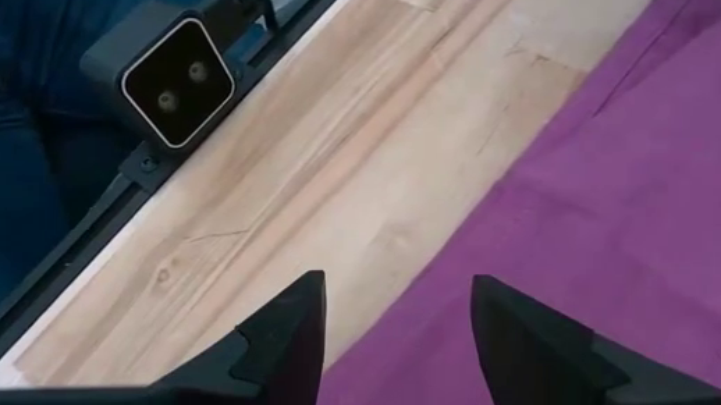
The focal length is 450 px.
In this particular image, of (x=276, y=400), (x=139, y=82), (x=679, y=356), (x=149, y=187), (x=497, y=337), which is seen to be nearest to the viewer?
(x=276, y=400)

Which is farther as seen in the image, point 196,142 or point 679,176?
point 196,142

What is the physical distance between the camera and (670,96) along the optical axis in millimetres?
188

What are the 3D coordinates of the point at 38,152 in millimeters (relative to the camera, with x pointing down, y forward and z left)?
(-66, 591, 428)

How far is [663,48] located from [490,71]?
77 mm

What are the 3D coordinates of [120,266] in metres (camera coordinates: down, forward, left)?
(0.026, 0.182, 0.099)

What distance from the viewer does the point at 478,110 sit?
19.8cm

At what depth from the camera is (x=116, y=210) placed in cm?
19.6

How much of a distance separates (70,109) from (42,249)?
210 mm

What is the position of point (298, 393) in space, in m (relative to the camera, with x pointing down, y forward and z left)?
(0.033, 0.076, 0.011)

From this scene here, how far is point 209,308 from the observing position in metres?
0.17

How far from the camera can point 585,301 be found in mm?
153

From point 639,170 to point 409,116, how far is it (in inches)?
3.72

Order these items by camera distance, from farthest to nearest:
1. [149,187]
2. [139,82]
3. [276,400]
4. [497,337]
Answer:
[149,187], [139,82], [497,337], [276,400]

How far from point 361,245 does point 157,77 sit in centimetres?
10.1

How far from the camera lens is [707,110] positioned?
0.18 m

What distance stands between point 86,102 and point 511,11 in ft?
2.00

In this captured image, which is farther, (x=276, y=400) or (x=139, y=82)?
(x=139, y=82)

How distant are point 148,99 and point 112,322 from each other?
87mm

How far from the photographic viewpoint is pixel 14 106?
1.899 feet

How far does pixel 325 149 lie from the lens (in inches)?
7.80

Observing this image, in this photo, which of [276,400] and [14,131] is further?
[14,131]

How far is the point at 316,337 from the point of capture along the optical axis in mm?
89
